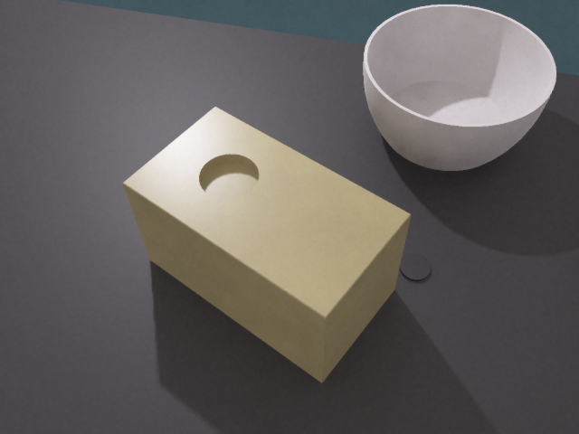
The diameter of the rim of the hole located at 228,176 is 3.4 centimetres.
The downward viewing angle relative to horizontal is 53°.
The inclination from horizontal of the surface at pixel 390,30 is 87°.
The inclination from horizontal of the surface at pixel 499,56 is 76°.
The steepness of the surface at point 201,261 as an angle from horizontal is 90°.
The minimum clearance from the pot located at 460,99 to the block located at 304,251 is 8.3 centimetres.
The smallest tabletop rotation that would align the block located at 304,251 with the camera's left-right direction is 38°.
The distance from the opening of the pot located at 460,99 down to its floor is 5.9 centimetres.
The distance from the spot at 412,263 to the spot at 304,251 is 11.2 centimetres.
